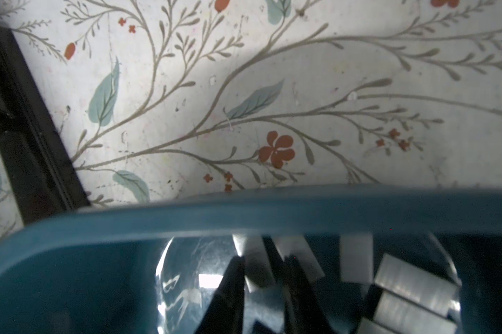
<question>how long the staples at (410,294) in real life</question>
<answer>about 3.1 cm</answer>
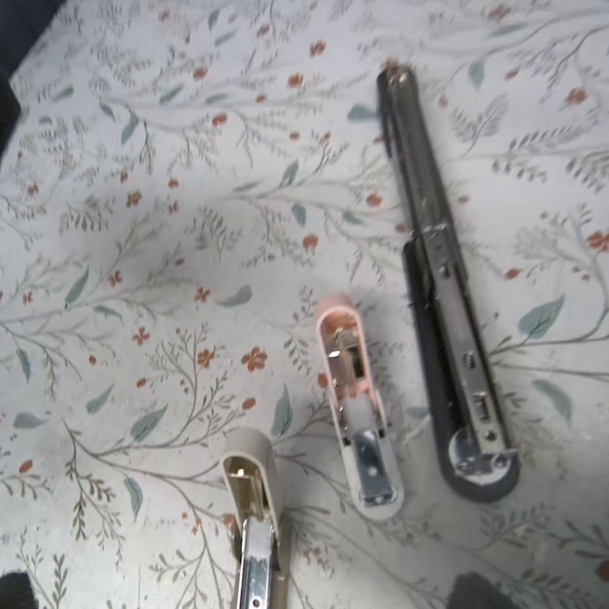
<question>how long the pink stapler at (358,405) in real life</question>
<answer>about 11.3 cm</answer>
